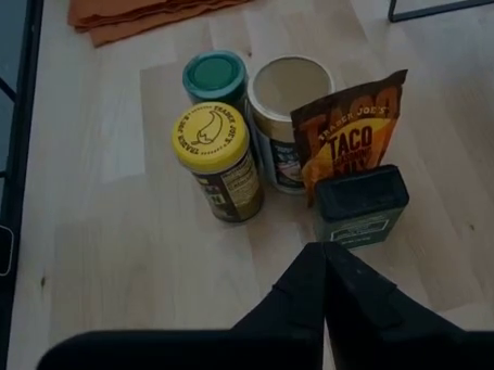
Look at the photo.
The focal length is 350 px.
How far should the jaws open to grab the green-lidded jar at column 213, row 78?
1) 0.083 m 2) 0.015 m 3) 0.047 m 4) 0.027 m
3
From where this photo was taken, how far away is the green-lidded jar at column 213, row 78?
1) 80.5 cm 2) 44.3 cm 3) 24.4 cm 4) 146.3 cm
3
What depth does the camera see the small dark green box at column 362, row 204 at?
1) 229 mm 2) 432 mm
1
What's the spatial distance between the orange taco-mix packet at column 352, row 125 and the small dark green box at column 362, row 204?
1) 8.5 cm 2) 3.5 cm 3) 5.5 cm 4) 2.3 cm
3
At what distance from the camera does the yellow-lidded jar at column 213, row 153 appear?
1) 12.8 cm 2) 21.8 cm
2
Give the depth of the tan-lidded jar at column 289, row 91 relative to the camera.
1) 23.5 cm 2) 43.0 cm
1
